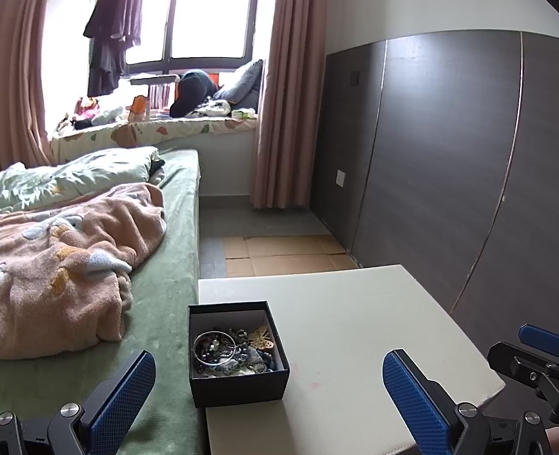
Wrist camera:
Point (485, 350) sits 59.6 cm from the camera.
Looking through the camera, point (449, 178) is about 80.0 cm away.
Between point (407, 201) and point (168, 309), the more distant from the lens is point (407, 201).
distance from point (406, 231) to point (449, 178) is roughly 31.3 cm
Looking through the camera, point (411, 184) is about 100.0 cm away.
